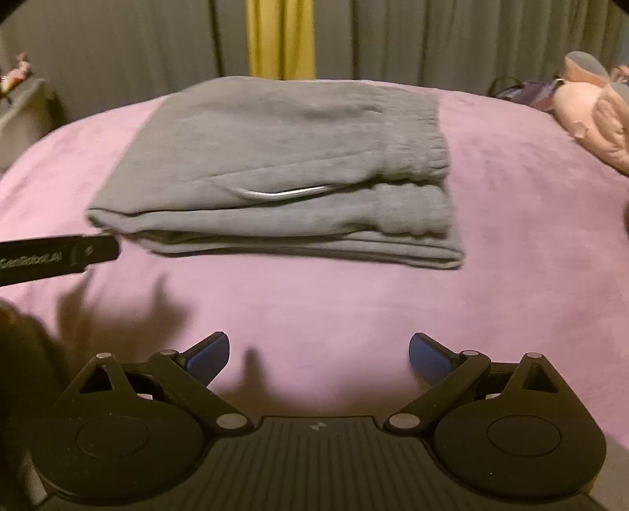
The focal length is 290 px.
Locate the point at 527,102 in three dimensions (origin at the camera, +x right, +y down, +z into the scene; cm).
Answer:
(72.8, -58.6, 72.0)

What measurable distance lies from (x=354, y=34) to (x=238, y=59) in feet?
1.635

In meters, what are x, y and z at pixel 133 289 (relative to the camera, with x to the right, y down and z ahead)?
(-0.174, 0.019, 0.236)

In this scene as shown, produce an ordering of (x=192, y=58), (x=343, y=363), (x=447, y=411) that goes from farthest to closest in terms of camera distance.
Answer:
(x=192, y=58) > (x=343, y=363) > (x=447, y=411)

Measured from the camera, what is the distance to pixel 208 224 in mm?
217

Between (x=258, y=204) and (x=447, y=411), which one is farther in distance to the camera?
(x=258, y=204)

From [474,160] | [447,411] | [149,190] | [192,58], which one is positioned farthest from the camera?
[192,58]

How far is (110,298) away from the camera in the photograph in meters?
0.231

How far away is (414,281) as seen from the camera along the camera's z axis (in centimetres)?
22.4

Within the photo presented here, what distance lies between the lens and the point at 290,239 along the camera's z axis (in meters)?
0.227

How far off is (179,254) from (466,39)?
1.295m

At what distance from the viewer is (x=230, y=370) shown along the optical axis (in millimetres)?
193

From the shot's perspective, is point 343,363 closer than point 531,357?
No

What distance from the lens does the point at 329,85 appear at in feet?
0.957

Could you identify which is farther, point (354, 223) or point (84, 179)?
point (84, 179)

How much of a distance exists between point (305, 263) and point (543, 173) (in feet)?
1.099

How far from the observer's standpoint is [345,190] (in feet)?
0.721

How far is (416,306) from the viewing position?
0.698 feet

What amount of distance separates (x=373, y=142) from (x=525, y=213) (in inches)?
7.16

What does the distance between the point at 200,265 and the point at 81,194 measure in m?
0.274

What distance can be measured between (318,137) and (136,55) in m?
1.425

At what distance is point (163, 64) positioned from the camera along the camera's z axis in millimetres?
980

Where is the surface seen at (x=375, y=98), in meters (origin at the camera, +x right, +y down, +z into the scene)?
(0.057, -0.175, 0.264)
